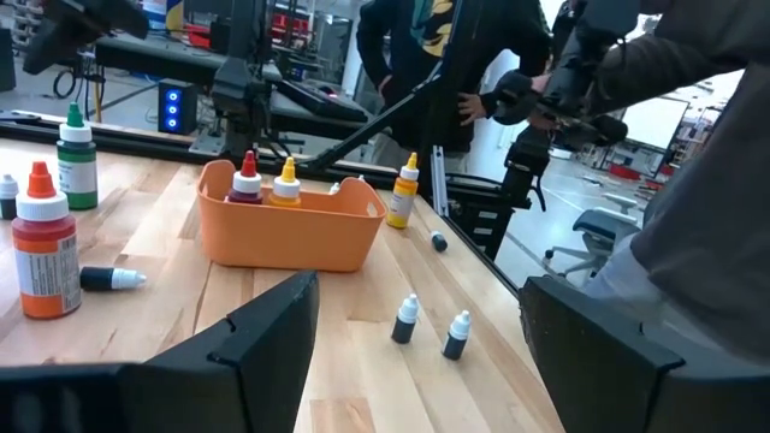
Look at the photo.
the bigger orange bottle at [43, 223] approach depth from the fingertips (millimetres):
167
the orange tray at [317, 236] approach depth from the fingertips (millimetres):
305
lateral correction for the bigger orange bottle at [43, 223]:
left
the orange tray at [317, 236] side relative to gripper (left/right):
left
